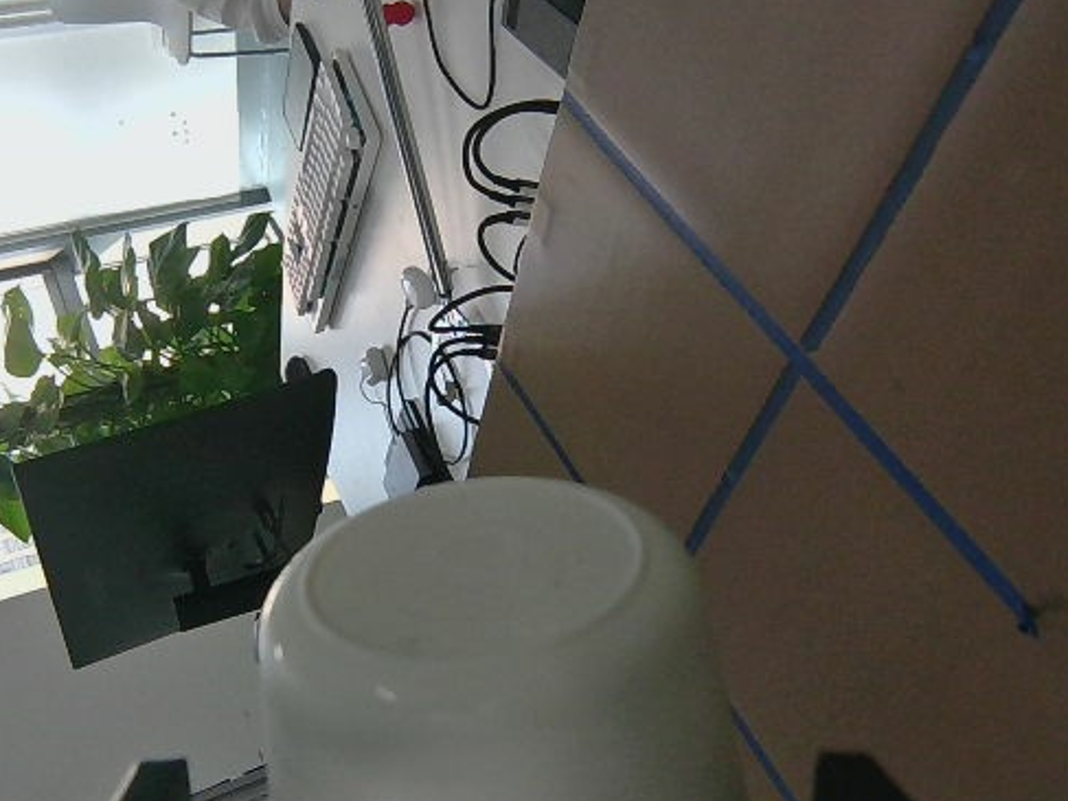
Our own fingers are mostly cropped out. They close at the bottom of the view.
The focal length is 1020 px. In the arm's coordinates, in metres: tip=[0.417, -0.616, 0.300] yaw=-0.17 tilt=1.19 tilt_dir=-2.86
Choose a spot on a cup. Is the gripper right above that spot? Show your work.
Cup: pixel (503, 720)
Where the gripper would land: right of the picture
Error right in the picture ≈ 0.008 m, ignoring height (the point only appears left of the landing spot because of the viewpoint)
Error up in the picture ≈ 0.021 m
Picture right, in the arm's axes = (cos(yaw), sin(yaw)) = (cos(-0.17), sin(-0.17)) = (0.986, -0.169)
Picture up, in the arm's axes = (-sin(yaw), cos(yaw)) = (0.169, 0.986)
Move = error right × picture right + error up × picture up = 0.008 × (0.986, -0.169) + 0.021 × (0.169, 0.986) = (0.011, 0.019) m
Target = tip + move = (0.417, -0.616) + (0.011, 0.019) = (0.428, -0.597) m
Length of the move = √(0.011² + 0.019²) = 0.022 m
Lined up (within 0.02 m)? 0.022 ≥ 0.02, so no
